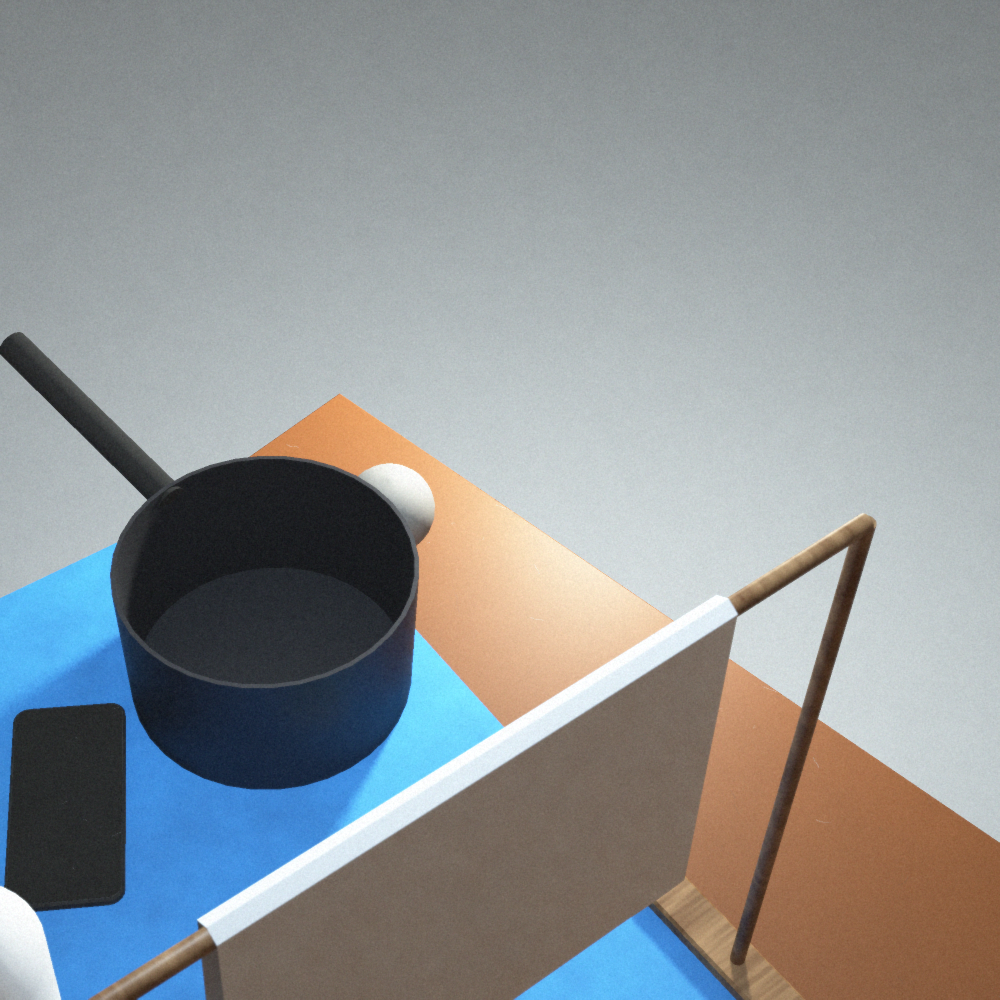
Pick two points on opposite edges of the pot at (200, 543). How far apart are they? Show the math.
Actual size ≈ 18.4 cm
Edges: (110, 578), (365, 481)
Apparent size = √((365 - 110)² + (578 - 481)²) = 273 px
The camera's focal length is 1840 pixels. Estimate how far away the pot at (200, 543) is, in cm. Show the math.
Depth = focal length × actual size / apparent size = 1840 × 18.4 / 273 = 124.0 cm
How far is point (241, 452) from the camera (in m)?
2.295
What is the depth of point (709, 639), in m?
0.791
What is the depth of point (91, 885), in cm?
115.0
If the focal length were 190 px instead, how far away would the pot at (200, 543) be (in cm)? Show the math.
Depth = focal length × actual size / apparent size = 190 × 18.4 / 273 = 12.8 cm
